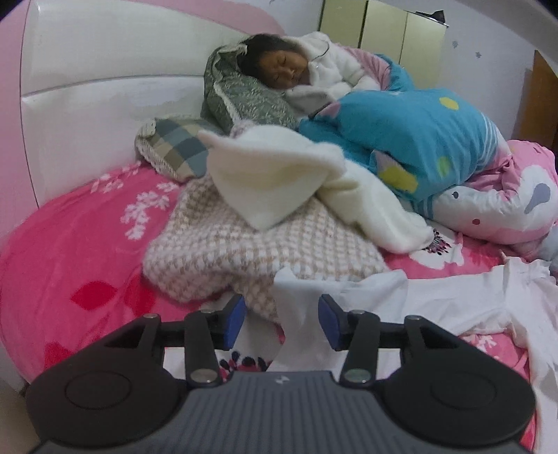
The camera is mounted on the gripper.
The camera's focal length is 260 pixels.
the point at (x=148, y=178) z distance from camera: 0.48 m.
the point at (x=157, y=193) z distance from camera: 0.45 m.
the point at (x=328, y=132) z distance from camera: 0.59 m.
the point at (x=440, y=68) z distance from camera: 1.87 m.
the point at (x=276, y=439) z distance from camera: 0.04 m.
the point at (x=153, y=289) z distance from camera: 0.27 m.
